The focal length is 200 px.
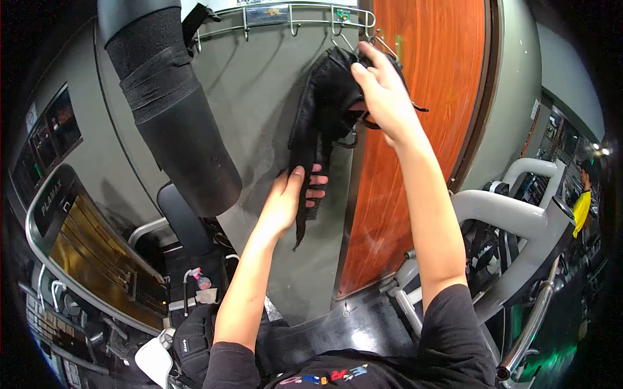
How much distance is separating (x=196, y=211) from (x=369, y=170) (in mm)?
460

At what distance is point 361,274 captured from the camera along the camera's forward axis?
1.165m

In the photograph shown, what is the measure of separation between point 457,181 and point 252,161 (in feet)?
3.157

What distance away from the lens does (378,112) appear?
200mm

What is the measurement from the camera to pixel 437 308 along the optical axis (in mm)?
213

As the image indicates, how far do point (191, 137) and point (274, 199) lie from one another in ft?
0.504

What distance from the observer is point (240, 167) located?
0.324m

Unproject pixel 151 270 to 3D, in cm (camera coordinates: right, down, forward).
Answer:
(-154.3, 64.7, 140.0)

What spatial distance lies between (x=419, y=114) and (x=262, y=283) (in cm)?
57.2

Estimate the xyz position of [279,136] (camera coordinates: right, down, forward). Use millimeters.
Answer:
(-50, -114, 320)

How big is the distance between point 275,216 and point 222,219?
0.170 m

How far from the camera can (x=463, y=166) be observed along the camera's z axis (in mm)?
745

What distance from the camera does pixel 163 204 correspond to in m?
1.066

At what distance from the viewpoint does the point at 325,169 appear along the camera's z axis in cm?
38.5

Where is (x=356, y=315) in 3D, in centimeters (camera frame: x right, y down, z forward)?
(35.3, 83.6, 130.4)

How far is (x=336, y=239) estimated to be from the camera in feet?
2.002

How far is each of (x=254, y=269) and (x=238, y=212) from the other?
5.69 inches

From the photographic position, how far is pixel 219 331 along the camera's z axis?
0.281m
